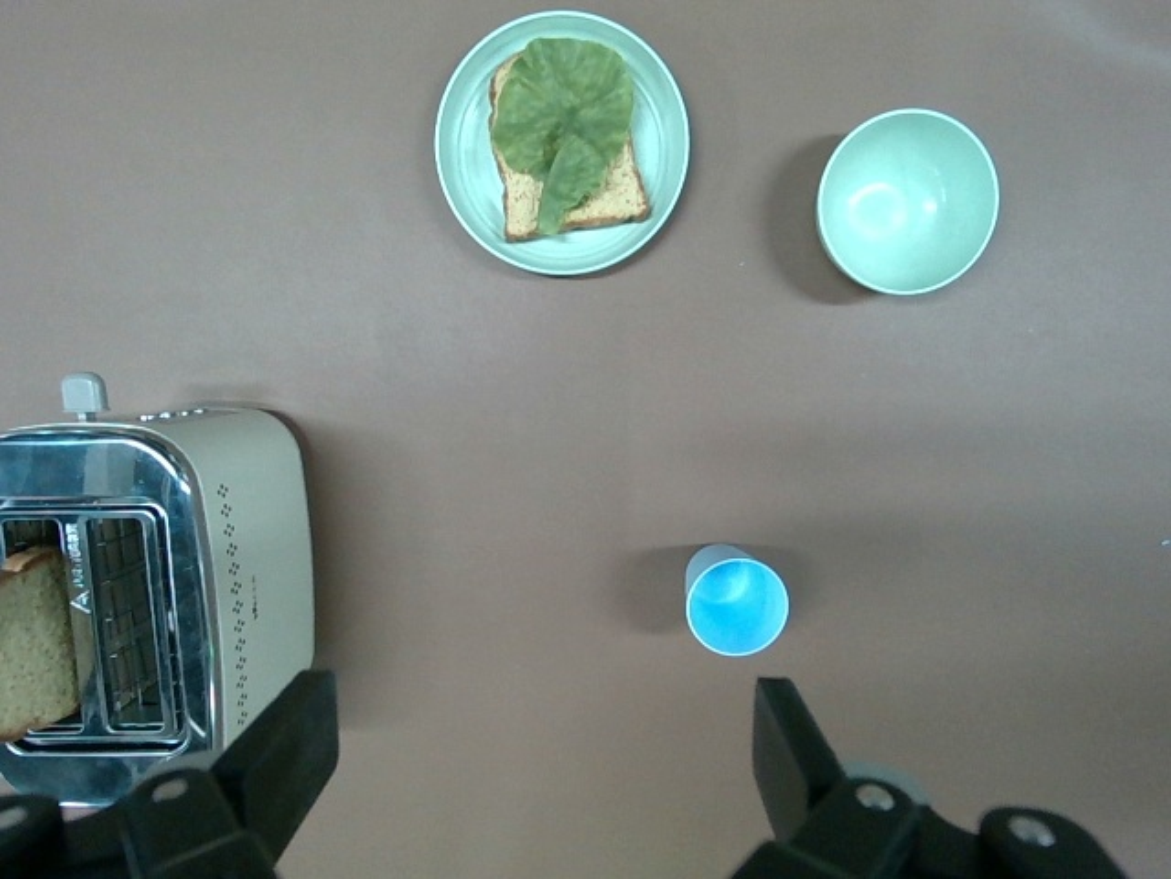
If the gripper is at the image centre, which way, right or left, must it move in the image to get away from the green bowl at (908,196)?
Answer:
left
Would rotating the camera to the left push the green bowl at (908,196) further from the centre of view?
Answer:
yes
